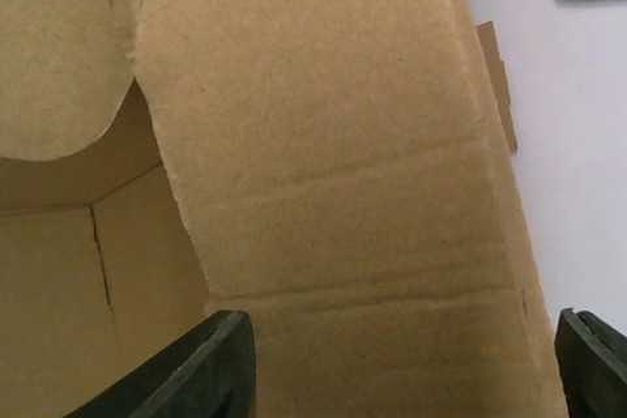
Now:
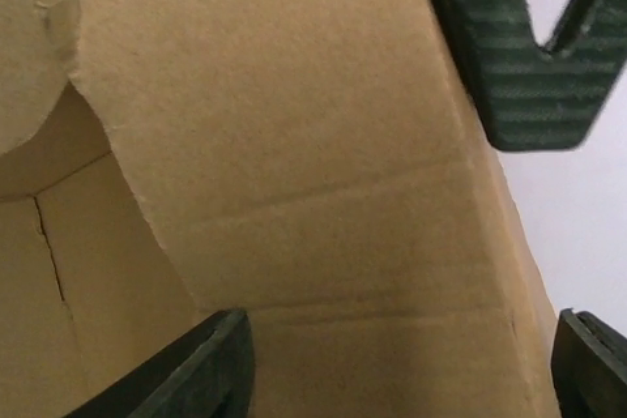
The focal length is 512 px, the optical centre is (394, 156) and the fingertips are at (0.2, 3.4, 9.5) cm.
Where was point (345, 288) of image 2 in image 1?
[359, 269]
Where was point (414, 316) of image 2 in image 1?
[426, 299]
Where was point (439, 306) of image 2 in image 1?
[451, 287]
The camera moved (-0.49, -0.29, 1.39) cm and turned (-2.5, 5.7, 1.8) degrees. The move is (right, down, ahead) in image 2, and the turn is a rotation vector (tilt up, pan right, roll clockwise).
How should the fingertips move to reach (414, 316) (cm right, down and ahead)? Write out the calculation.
Same point in image 1: (426, 299)
Lens distortion: small
Corrected for the turn = (426, 299) rotated by (2.5, -5.7, -1.8) degrees = (379, 275)
Parallax in y = 275 - 316 = -41 px
Pixels from centre = 275 - 156 = 119 px
Depth = (focal length · move down - pixels from centre · move ahead) / parallax = (512 · (-0.29) - 119 · 1.39) / (-41) = (-148.48 - 165.41) / (-41) = -313.89 / (-41) = 7.7 cm
Right of the camera = (x - centre x) · depth / focal length = (414 - 394) · 7.7 / 512 = 0.3 cm
Down from the camera = (y - centre y) · depth / focal length = (316 - 156) · 7.7 / 512 = 2.4 cm
Offset = (right, down, depth) - fingertips = (0.3, 2.4, 7.7) - (0.2, 3.4, 9.5) = (0.1, -1.0, -1.8) cm
Would closing now pinch that exact spot? maybe
